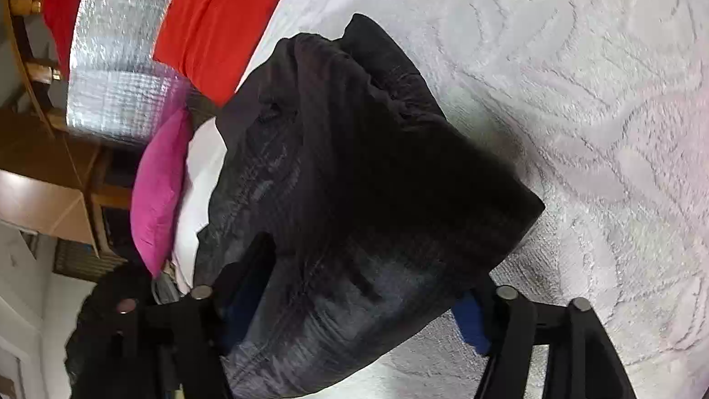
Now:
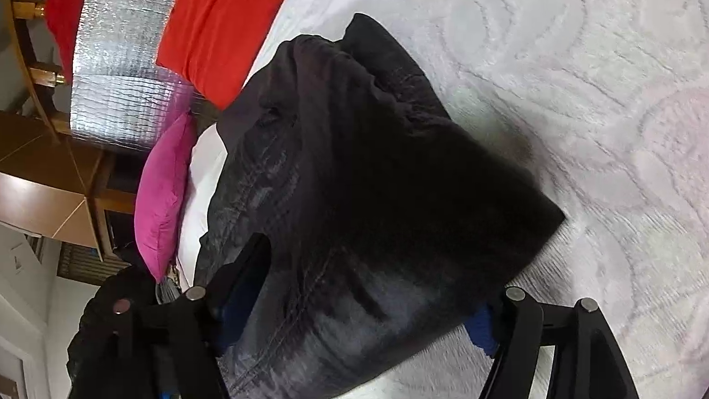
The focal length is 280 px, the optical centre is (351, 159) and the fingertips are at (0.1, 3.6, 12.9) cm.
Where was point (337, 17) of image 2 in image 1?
[335, 16]
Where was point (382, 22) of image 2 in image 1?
[379, 22]
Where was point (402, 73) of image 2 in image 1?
[399, 71]
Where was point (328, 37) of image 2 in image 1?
[327, 35]
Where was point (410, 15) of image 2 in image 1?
[407, 16]
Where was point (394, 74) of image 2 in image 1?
[392, 73]
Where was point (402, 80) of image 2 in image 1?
[399, 78]
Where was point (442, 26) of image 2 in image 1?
[438, 28]
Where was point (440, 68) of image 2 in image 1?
[436, 68]
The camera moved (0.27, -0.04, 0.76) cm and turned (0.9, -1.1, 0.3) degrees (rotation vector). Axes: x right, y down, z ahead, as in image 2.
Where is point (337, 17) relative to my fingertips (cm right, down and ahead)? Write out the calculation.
Match in image 1: (335, 16)
Lens distortion: small
With the camera's turn undone = (335, 16) rotated by (-0.9, 1.1, -0.3) degrees = (340, 22)
Shift in y = 22 - 17 = 5 px, too small to triangulate
Depth ≈ 26.4 cm
Right of the camera ≈ -1.4 cm
Down from the camera ≈ -14.7 cm
From the fingertips = (right, down, depth) - fingertips = (-1.4, -14.7, 26.4) - (0.1, 3.6, 12.9) = (-1.5, -18.3, 13.5) cm
Would the fingertips close on that exact spot? no
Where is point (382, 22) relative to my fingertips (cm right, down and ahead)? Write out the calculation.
Match in image 1: (379, 22)
Lens distortion: small
With the camera's turn undone = (379, 22) rotated by (-0.9, 1.1, -0.3) degrees = (384, 27)
Shift in y = 27 - 22 = 5 px, too small to triangulate
Depth ≈ 20.2 cm
Right of the camera ≈ 2.5 cm
Down from the camera ≈ -10.9 cm
From the fingertips = (right, down, depth) - fingertips = (2.5, -10.9, 20.2) - (0.1, 3.6, 12.9) = (2.4, -14.5, 7.3) cm
Would the fingertips close on that exact spot? no
